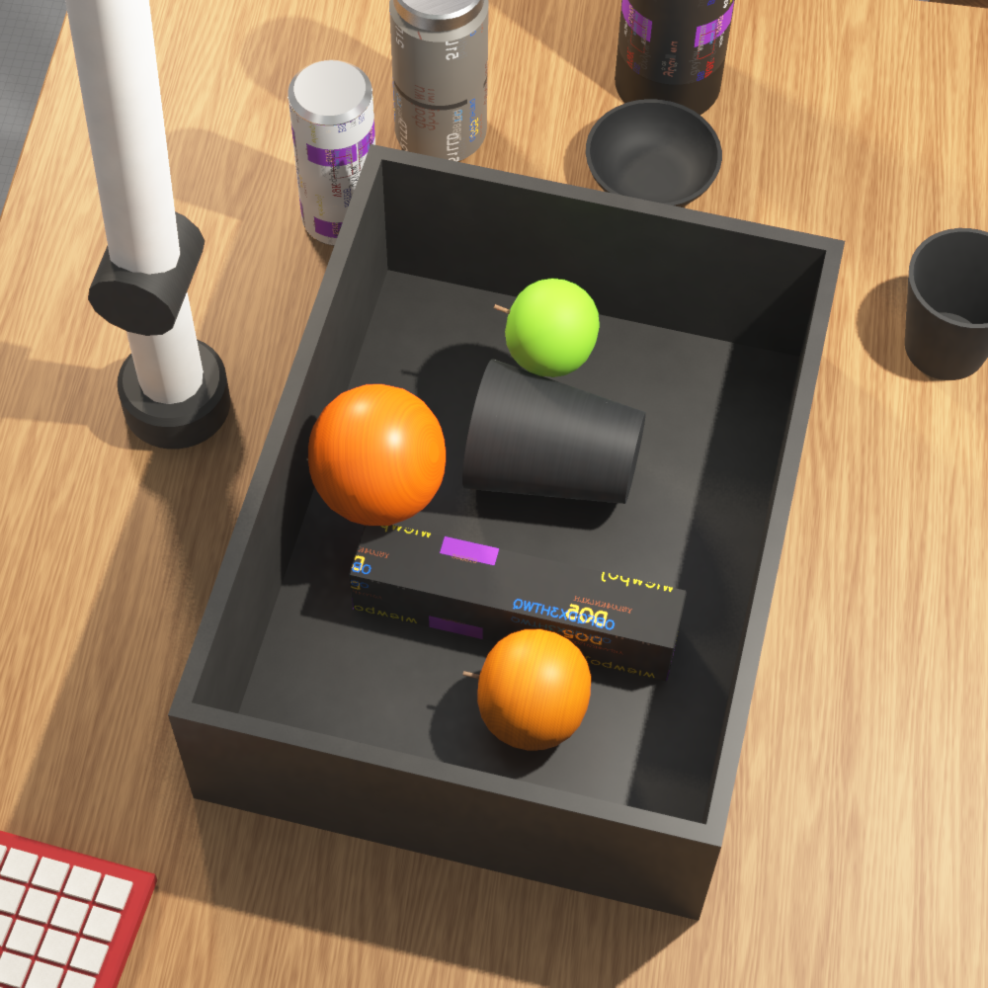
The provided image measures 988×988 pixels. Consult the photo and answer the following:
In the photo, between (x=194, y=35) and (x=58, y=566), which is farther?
(x=194, y=35)

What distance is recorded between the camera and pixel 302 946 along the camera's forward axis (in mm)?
1171

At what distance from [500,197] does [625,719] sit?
0.334 m

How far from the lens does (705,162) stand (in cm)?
143.4

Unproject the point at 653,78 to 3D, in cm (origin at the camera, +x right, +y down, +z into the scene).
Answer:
(11.0, -28.6, 143.4)

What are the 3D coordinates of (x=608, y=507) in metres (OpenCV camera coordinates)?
(0.072, 0.008, 1.311)

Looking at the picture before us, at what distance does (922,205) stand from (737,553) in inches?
12.17

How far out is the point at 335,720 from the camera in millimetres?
1237

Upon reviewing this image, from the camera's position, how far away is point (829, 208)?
1.433 metres

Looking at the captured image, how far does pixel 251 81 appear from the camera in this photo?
1483 mm

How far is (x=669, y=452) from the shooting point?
1332mm

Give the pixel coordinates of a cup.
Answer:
[549,439]

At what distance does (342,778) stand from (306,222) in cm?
43.7

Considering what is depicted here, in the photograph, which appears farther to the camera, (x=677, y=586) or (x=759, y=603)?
(x=677, y=586)

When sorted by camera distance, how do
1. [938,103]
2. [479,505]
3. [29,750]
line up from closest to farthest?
1. [29,750]
2. [479,505]
3. [938,103]

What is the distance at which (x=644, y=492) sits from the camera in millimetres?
1316

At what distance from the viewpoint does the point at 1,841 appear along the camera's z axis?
46.67 inches

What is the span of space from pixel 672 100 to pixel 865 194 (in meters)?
0.149
